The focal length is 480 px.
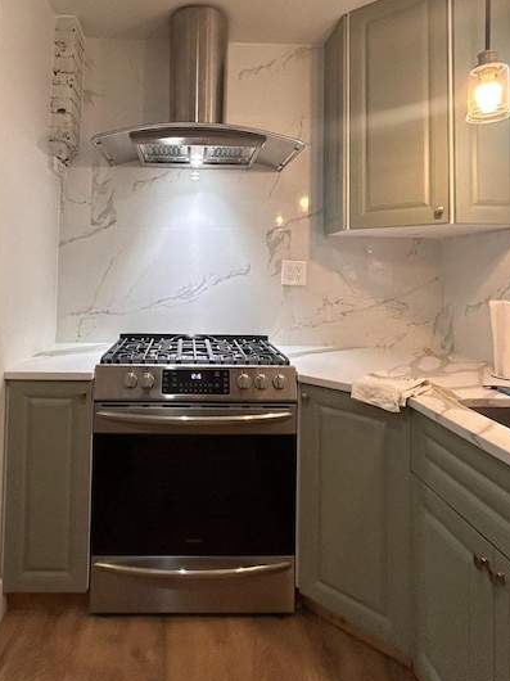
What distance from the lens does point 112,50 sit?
2184 mm

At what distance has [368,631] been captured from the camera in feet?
5.94

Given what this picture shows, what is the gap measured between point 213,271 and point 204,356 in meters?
0.64

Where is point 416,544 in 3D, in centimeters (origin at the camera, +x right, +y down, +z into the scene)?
(47, 58, 162)

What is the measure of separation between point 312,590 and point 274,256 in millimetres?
1413

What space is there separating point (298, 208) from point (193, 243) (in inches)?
22.7

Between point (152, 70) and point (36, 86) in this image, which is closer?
point (36, 86)

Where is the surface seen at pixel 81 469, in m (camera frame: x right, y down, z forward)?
(-0.63, 0.45, 1.77)

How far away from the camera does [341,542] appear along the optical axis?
72.3 inches

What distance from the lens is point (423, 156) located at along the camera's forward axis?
1.89 metres

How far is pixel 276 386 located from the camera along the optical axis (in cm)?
182

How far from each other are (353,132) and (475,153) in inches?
19.3

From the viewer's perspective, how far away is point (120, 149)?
1990mm

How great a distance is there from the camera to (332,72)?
2.20 meters

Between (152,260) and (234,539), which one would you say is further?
(152,260)

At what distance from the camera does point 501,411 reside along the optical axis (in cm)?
160

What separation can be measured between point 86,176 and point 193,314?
0.89 m

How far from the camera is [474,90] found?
1361 mm

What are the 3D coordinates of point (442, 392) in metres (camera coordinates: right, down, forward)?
(0.56, 0.14, 1.58)

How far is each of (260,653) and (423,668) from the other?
19.7 inches
